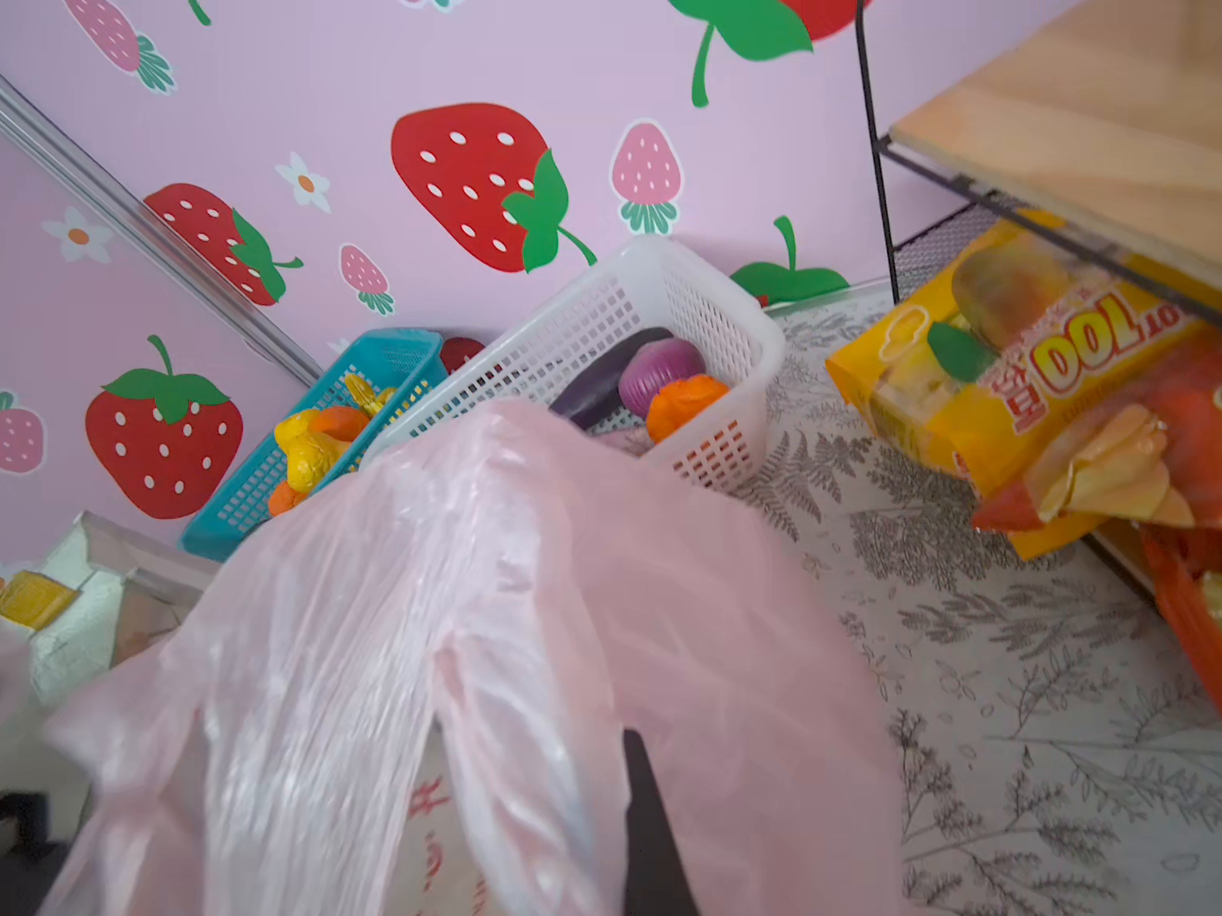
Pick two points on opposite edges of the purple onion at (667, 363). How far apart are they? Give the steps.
Actual size: about 7.1 cm
Endpoints: (620, 397), (694, 345)
Size in pixels = sqrt((694 - 620)^2 + (397 - 345)^2) = 90 px
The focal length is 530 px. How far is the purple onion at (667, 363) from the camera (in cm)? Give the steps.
Depth = focal length * actual size / size in pixels = 530 * 7.1 / 90 = 41.8 cm
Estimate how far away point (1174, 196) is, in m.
0.168
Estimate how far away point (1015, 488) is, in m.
0.211
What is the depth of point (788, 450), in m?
0.397
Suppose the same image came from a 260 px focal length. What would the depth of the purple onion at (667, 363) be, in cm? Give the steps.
Depth = focal length * actual size / size in pixels = 260 * 7.1 / 90 = 20.5 cm
